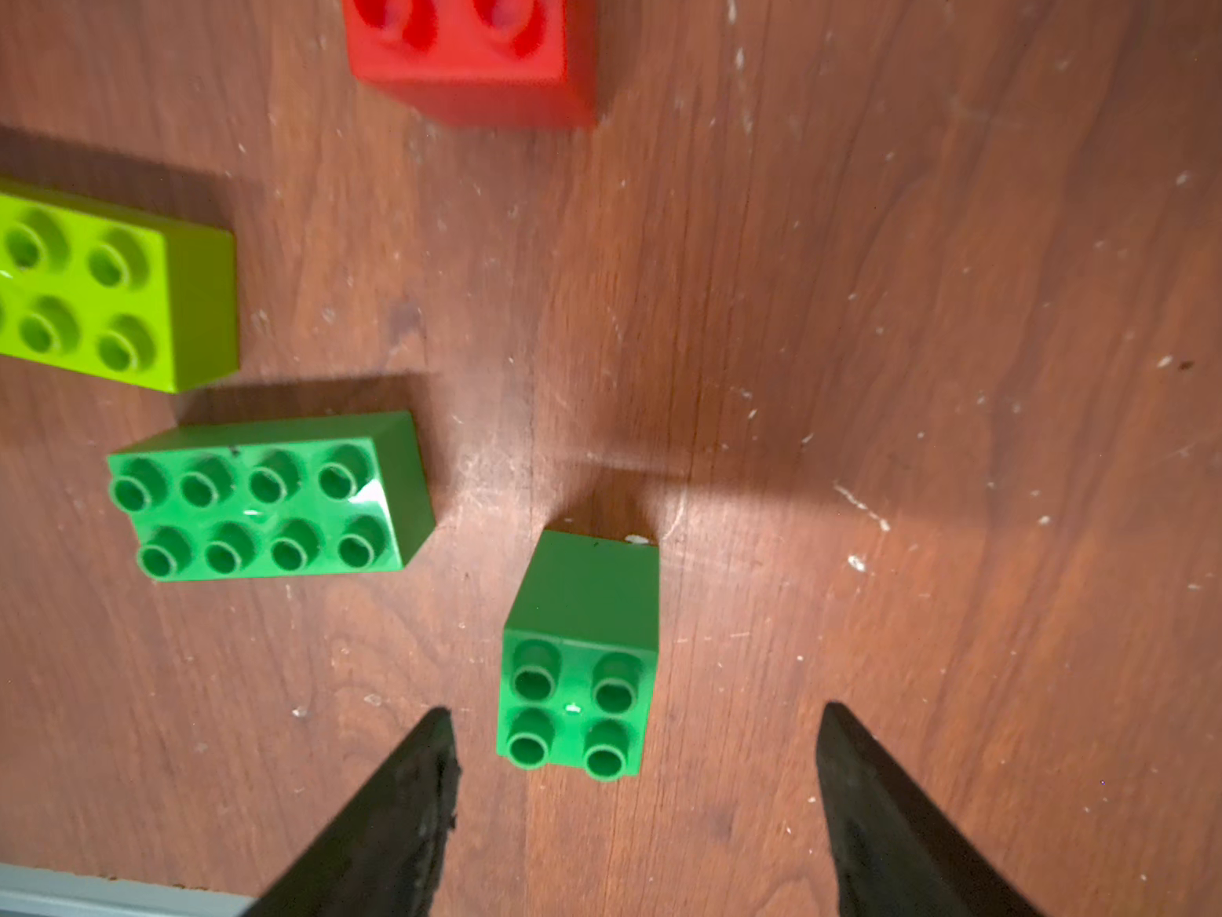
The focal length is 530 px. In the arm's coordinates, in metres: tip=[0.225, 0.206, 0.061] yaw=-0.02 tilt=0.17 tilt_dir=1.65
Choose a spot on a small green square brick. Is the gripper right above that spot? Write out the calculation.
Small green square brick: at (581, 652)
Spot straight below the gripper: (644, 691)
Offset right in the picture ≈ -0.012 m
Offset up in the picture ≈ 0.007 m
Picture right, in the arm's axes = (cos(yaw), sin(yaw)) = (cos(-0.02), sin(-0.02)) = (1.000, -0.020)
Picture up, in the arm's axes = (-sin(yaw), cos(yaw)) = (0.020, 1.000)
Move = offset right · picture right + offset up · picture up = -0.012 · (1.000, -0.020) + 0.007 · (0.020, 1.000) = (-0.012, 0.007) m
Goal = tip + move = (0.225, 0.206) + (-0.012, 0.007) = (0.213, 0.213) m
Length of the move = √((-0.012)² + 0.007²) = 0.014 m
Lined up (within 0.02 m)? 0.014 < 0.02, so yes
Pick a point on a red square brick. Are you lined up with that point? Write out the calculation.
Red square brick: at (475, 47)
Spot straight below the gripper: (644, 691)
Offset right in the picture ≈ -0.025 m
Offset up in the picture ≈ 0.104 m
Picture right, in the arm's axes = (cos(yaw), sin(yaw)) = (cos(-0.02), sin(-0.02)) = (1.000, -0.020)
Picture up, in the arm's axes = (-sin(yaw), cos(yaw)) = (0.020, 1.000)
Move = offset right · picture right + offset up · picture up = -0.025 · (1.000, -0.020) + 0.104 · (0.020, 1.000) = (-0.023, 0.104) m
Goal = tip + move = (0.225, 0.206) + (-0.023, 0.104) = (0.202, 0.310) m
Length of the move = √((-0.023)² + 0.104²) = 0.107 m
Lined up (within 0.02 m)? 0.107 ≥ 0.02, so no
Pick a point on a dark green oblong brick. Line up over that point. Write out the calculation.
Dark green oblong brick: at (271, 498)
Spot straight below the gripper: (644, 691)
Offset right in the picture ≈ -0.083 m
Offset up in the picture ≈ 0.029 m
Picture right, in the arm's axes = (cos(yaw), sin(yaw)) = (cos(-0.02), sin(-0.02)) = (1.000, -0.020)
Picture up, in the arm's axes = (-sin(yaw), cos(yaw)) = (0.020, 1.000)
Move = offset right · picture right + offset up · picture up = -0.083 · (1.000, -0.020) + 0.029 · (0.020, 1.000) = (-0.082, 0.031) m
Goal = tip + move = (0.225, 0.206) + (-0.082, 0.031) = (0.143, 0.237) m
Length of the move = √((-0.082)² + 0.031²) = 0.088 m
Lined up before the move (within 0.02 m)? 0.088 ≥ 0.02, so no
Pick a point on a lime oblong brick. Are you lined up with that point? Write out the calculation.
Lime oblong brick: at (67, 275)
Spot straight below the gripper: (644, 691)
Offset right in the picture ≈ -0.116 m
Offset up in the picture ≈ 0.074 m
Picture right, in the arm's axes = (cos(yaw), sin(yaw)) = (cos(-0.02), sin(-0.02)) = (1.000, -0.020)
Picture up, in the arm's axes = (-sin(yaw), cos(yaw)) = (0.020, 1.000)
Move = offset right · picture right + offset up · picture up = -0.116 · (1.000, -0.020) + 0.074 · (0.020, 1.000) = (-0.115, 0.076) m
Goal = tip + move = (0.225, 0.206) + (-0.115, 0.076) = (0.110, 0.282) m
Length of the move = √((-0.115)² + 0.076²) = 0.138 m
Lined up (within 0.02 m)? 0.138 ≥ 0.02, so no
